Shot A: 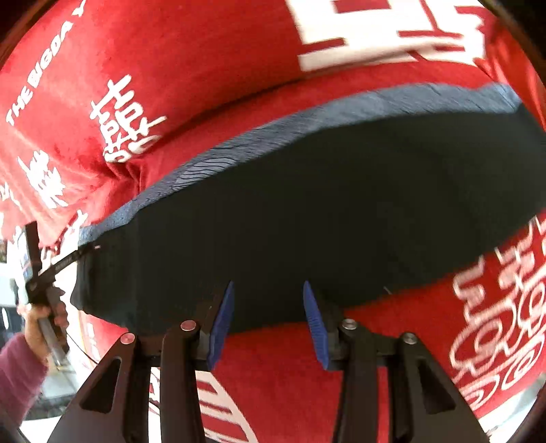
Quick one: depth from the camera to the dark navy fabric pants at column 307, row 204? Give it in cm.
15.2
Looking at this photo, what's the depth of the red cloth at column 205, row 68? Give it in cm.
17.3
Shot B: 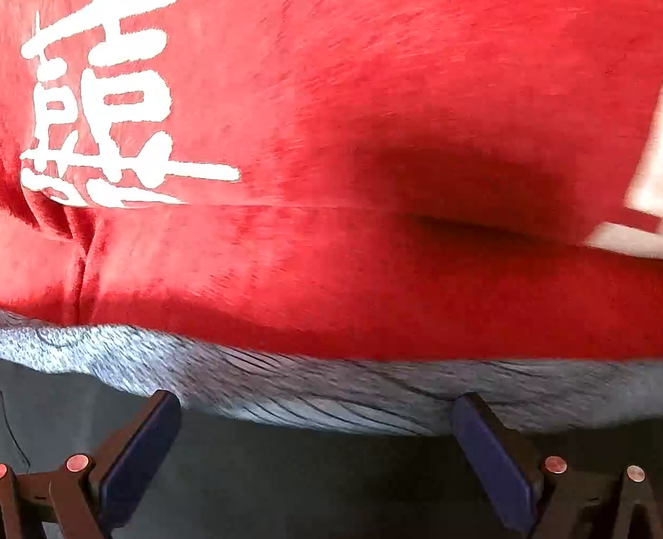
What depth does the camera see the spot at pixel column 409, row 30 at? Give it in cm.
8.5
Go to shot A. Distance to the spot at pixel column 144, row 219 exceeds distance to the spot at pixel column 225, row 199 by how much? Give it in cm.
6.1
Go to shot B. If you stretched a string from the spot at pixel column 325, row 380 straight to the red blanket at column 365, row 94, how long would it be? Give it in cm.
11.4
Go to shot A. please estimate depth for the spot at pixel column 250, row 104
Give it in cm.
22.6
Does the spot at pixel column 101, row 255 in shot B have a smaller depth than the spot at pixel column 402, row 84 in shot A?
No
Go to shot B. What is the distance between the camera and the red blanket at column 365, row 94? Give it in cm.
10.5
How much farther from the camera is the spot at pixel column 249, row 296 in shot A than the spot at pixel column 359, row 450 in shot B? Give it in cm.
3.4
